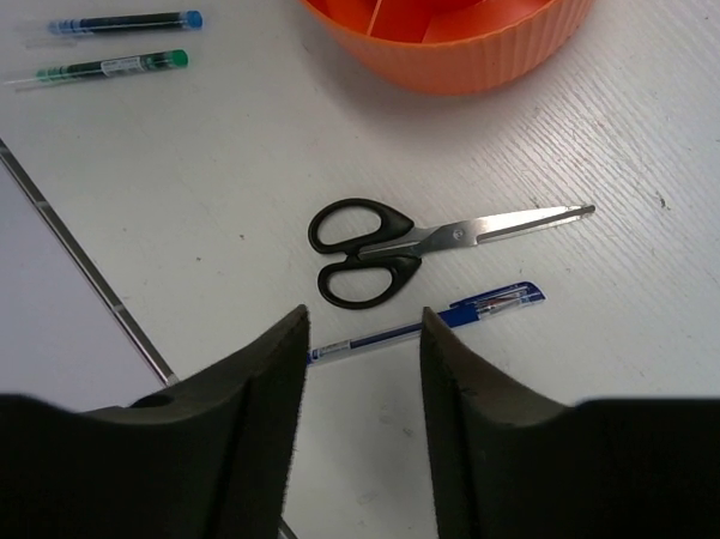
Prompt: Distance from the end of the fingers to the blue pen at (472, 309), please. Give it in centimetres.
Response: about 12.3cm

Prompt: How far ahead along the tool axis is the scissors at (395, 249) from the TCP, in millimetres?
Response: about 95mm

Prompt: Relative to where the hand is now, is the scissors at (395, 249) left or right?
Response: right

